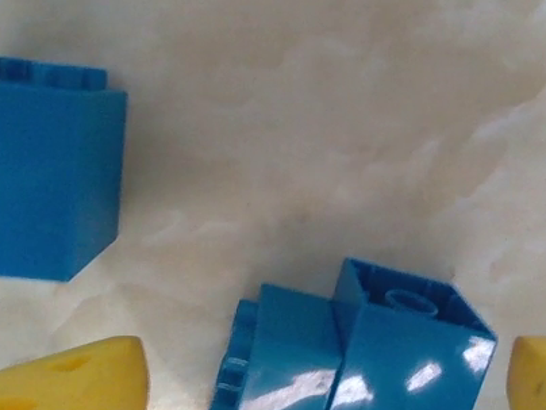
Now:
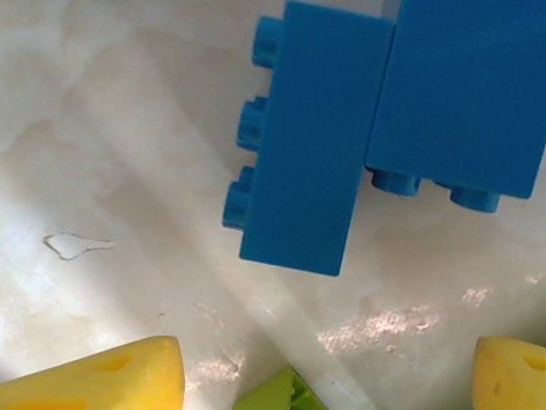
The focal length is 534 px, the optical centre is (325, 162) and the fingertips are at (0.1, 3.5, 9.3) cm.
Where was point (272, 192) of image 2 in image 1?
out of view
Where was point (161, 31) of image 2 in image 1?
[142, 288]
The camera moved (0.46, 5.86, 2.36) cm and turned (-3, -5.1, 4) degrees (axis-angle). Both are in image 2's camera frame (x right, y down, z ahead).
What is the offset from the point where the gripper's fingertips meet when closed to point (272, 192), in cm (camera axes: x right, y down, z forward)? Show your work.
Match in image 1: out of view, so can't triangulate
Depth ≈ 9.7 cm
Right of the camera = (x − centre x) × depth ÷ focal length = (272 − 325) × 9.7 ÷ 534 = -1.0 cm
Down from the camera = (y − centre y) × depth ÷ focal length = (192 − 162) × 9.7 ÷ 534 = 0.5 cm
From the fingertips = (right, down, depth) − fingertips = (-1.0, 0.5, 9.7) − (0.1, 3.5, 9.3) = (-1.1, -3.0, 0.4) cm
Is that point where the fingertips would close? no
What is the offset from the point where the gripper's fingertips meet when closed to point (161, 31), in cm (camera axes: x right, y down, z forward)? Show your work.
Match in image 1: (142, 288)
Lens distortion: small
Corrected for the turn = (142, 288) rotated by (3, 5.1, -4) degrees = (203, 266)
Parallax in y = 266 − 31 = 235 px
Pixels from centre = 266 − 162 = 104 px
Depth = (focal length × move down − pixels from centre × move ahead) ÷ parallax = (534 × 5.86 − 104 × 2.36) ÷ 235 = (3129.24 − 245.44) ÷ 235 = 2883.8 ÷ 235 = 12.3 cm
Right of the camera = (x − centre x) × depth ÷ focal length = (161 − 325) × 12.3 ÷ 534 = -3.8 cm
Down from the camera = (y − centre y) × depth ÷ focal length = (31 − 162) × 12.3 ÷ 534 = -3.0 cm
From the fingertips = (right, down, depth) − fingertips = (-3.8, -3.0, 12.3) − (0.1, 3.5, 9.3) = (-3.9, -6.5, 3.0) cm
Is that point where the fingertips would close? no
